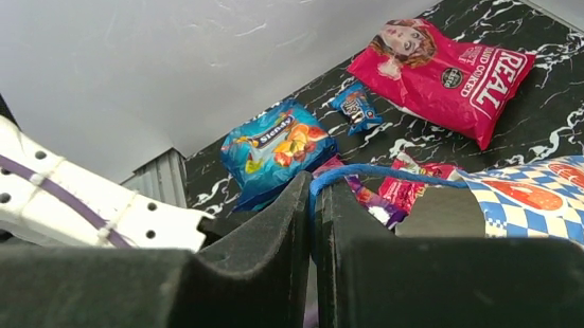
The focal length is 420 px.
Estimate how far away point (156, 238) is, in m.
0.301
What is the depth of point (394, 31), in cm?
64.4
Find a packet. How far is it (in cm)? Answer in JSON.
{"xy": [281, 143], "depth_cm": 67.6}
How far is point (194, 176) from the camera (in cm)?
77.8
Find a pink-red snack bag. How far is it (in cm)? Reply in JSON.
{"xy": [458, 85], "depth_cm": 59.7}
